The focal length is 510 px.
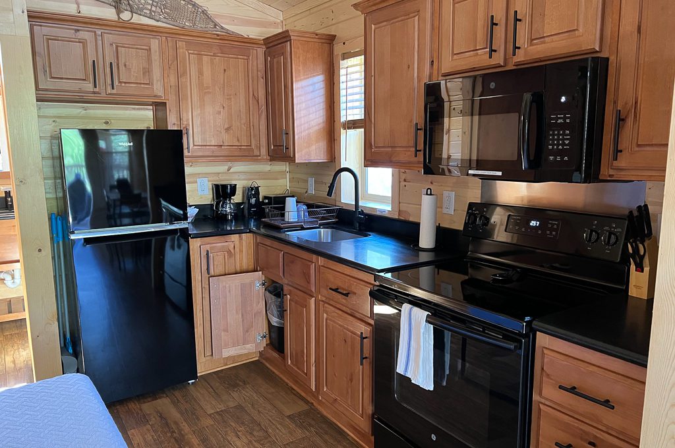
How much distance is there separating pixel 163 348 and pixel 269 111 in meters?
1.72

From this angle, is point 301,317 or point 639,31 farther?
point 301,317

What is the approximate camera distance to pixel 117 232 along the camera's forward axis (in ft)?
9.39

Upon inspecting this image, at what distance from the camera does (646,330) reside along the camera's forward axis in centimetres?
145

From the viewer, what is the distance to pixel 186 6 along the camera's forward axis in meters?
3.44

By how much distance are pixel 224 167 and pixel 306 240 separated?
1187 millimetres

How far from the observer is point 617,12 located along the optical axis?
1565 mm

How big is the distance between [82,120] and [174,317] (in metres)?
1.37

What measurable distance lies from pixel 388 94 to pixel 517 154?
33.5 inches

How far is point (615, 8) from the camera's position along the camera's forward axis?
157cm

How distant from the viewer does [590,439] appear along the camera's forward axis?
143cm

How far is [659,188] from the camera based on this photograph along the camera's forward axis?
5.76 feet

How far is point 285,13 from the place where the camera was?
3.79 m

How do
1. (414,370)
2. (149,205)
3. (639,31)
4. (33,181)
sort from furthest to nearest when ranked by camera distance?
1. (149,205)
2. (33,181)
3. (414,370)
4. (639,31)

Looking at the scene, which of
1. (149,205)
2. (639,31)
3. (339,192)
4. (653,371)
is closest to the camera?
(653,371)

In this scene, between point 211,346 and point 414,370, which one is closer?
point 414,370

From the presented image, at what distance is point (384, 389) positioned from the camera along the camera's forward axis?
2.21 m

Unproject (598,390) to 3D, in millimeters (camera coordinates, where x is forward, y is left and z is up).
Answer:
(1401, -717, -457)

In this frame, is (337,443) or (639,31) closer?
(639,31)

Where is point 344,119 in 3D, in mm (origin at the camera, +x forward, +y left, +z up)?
(3338, -45, 683)

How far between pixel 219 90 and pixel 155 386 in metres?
1.93

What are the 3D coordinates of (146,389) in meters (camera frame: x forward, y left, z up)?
(3.05, 1.14, -0.99)

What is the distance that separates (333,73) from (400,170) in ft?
3.04
